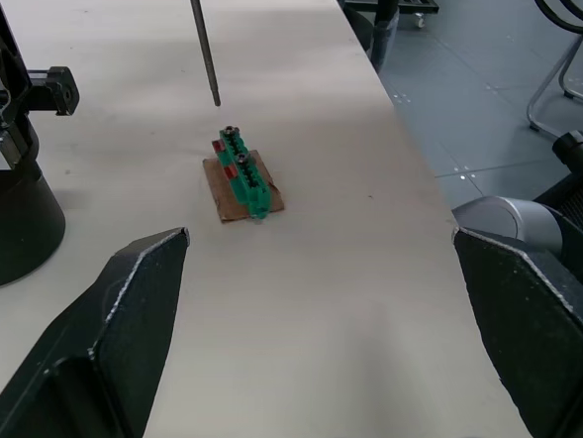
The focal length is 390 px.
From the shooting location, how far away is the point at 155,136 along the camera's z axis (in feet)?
0.660

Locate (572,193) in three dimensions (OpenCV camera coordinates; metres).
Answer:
(0.358, -0.032, 0.496)

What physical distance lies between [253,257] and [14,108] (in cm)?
9.1

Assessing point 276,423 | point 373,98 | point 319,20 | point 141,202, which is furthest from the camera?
point 319,20

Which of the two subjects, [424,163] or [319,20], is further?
[319,20]

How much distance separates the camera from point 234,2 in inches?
12.64

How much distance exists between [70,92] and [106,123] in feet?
0.277

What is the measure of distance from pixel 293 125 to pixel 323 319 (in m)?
0.114

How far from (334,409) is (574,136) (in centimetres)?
53.6

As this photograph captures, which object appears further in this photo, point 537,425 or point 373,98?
point 373,98

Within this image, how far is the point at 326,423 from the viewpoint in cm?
11.8

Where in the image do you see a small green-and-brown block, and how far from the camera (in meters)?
[240, 173], 0.164 meters

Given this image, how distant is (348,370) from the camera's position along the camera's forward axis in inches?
5.05

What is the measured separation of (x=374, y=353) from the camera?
5.21 inches

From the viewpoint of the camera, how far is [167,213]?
0.169 m

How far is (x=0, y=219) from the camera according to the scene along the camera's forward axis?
124 millimetres

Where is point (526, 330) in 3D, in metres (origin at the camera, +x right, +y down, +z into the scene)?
(0.043, 0.021, 0.072)

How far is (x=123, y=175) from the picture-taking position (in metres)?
0.181
